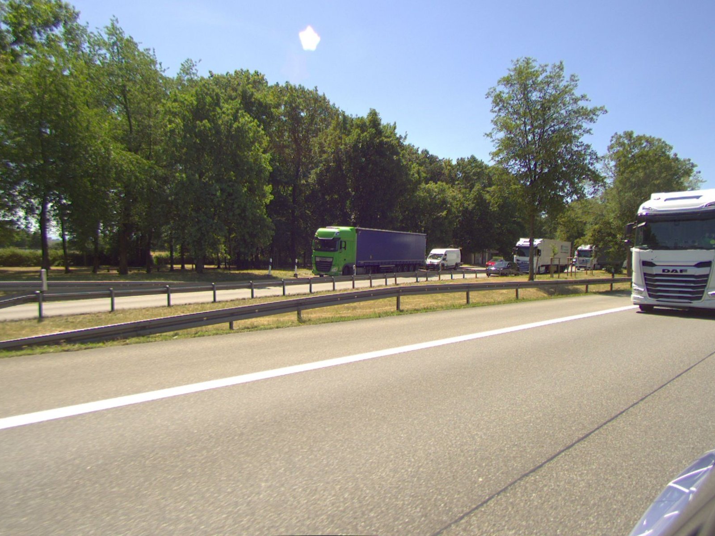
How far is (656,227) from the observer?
16.0 metres

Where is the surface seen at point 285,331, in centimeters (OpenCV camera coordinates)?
(-152, 129, 928)

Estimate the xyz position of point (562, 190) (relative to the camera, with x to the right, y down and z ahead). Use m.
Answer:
(13.97, -5.07, 31.35)

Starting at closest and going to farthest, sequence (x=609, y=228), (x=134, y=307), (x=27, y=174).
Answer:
1. (x=134, y=307)
2. (x=27, y=174)
3. (x=609, y=228)

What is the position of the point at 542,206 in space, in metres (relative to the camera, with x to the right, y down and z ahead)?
(12.05, -3.88, 29.98)

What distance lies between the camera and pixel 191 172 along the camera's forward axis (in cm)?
2808

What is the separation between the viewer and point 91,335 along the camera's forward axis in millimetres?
7981

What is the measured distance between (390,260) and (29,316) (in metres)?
31.3

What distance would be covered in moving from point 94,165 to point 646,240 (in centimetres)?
2536

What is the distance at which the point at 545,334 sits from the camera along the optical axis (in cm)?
950

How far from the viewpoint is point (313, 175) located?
45.0m

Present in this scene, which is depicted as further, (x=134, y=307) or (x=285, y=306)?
(x=134, y=307)

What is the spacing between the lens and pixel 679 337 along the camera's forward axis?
9.37 meters

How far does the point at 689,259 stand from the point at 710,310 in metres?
2.16

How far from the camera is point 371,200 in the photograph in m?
45.0

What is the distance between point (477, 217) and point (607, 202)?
2041cm

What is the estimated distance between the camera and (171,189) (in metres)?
25.9

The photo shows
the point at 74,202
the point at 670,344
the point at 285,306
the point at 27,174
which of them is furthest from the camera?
the point at 74,202

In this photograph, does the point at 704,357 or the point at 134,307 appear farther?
the point at 134,307

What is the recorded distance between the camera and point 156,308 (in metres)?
13.8

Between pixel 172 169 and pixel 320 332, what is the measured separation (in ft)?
79.7

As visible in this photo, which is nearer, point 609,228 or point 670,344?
point 670,344

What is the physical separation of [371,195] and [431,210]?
18.0m
